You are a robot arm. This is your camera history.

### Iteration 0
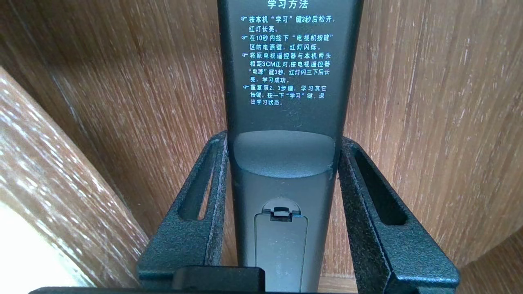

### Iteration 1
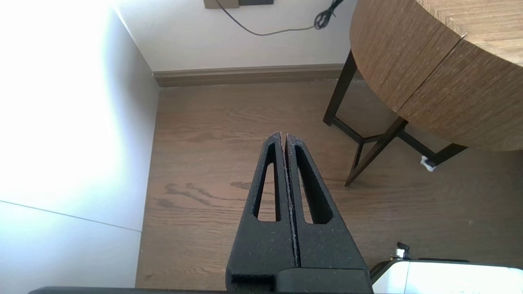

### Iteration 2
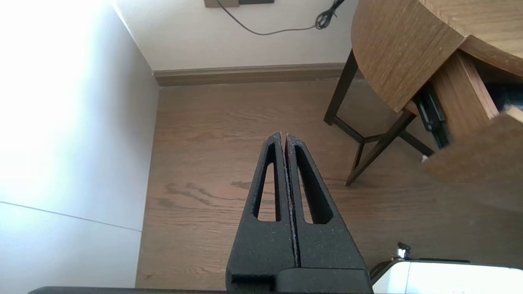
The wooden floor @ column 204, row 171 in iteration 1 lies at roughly nine hundred twenty-nine millimetres from the camera.
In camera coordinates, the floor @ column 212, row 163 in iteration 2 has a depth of nine hundred thirty-five millimetres.
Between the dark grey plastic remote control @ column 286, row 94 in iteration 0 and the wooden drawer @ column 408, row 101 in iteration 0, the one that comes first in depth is the dark grey plastic remote control.
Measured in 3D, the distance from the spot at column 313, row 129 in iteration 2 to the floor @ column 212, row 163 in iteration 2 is three hundred eighty-three millimetres.
